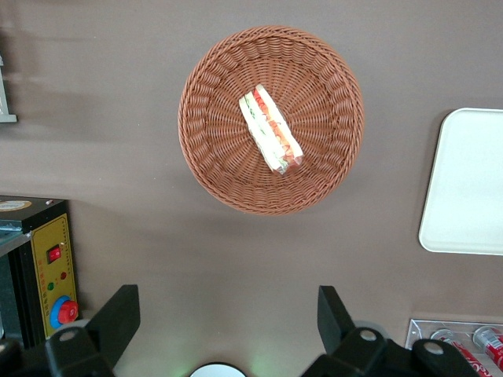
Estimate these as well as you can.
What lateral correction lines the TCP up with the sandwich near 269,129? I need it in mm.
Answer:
38 mm right.
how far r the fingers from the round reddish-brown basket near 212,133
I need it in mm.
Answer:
Around 398 mm to the round reddish-brown basket near 212,133.
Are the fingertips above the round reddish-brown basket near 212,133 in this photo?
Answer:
No.
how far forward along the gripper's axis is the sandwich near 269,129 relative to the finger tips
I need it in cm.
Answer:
29.9 cm from the fingertips.
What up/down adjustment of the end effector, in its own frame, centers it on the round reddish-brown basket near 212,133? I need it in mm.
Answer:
In the end effector's frame, the vertical correction needed to align with the round reddish-brown basket near 212,133 is 92 mm up.
